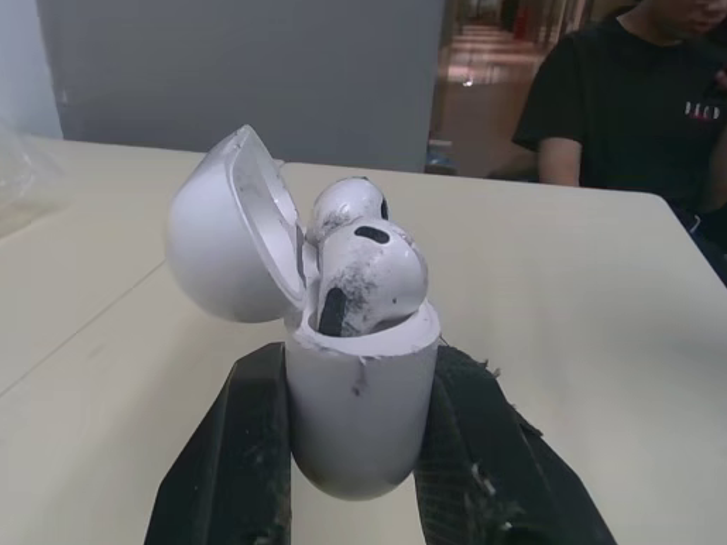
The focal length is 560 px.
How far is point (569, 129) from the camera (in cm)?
106.8
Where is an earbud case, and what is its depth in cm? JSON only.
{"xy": [240, 257], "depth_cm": 6.8}
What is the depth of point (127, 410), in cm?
27.2
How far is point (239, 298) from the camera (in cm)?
7.2
